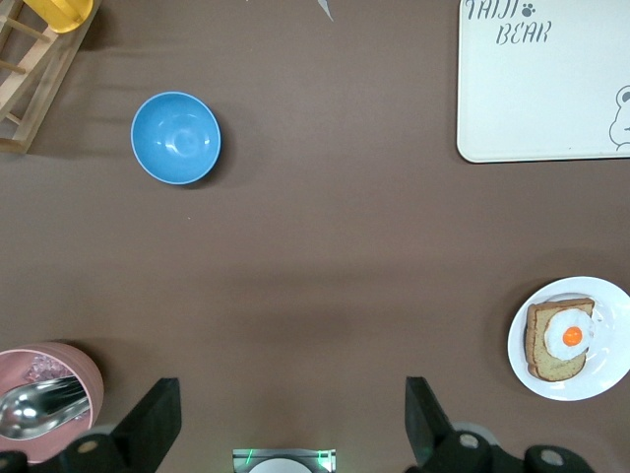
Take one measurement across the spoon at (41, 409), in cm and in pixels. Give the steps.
Actual size ≈ 8.3 cm
Opposite edges: (35, 382), (47, 431)
Apparent size = √((47 − 35)² + (431 − 382)²) = 50 px
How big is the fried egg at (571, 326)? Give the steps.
Actual size ≈ 8.8 cm
Opposite edges: (559, 359), (578, 309)
Apparent size = √((578 − 559)² + (359 − 309)²) = 53 px
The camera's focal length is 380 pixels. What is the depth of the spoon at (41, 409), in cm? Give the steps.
Depth = focal length × actual size ÷ apparent size = 380 × 8.3 ÷ 50 = 63.1 cm
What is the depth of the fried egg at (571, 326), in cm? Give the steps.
Depth = focal length × actual size ÷ apparent size = 380 × 8.8 ÷ 53 = 63.1 cm
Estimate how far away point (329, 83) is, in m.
0.59
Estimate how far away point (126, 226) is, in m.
0.64
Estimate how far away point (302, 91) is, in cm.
59.6
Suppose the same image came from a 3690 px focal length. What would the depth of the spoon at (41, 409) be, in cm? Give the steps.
Depth = focal length × actual size ÷ apparent size = 3690 × 8.3 ÷ 50 = 612.5 cm
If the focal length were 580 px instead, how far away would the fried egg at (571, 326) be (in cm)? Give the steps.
Depth = focal length × actual size ÷ apparent size = 580 × 8.8 ÷ 53 = 96.3 cm
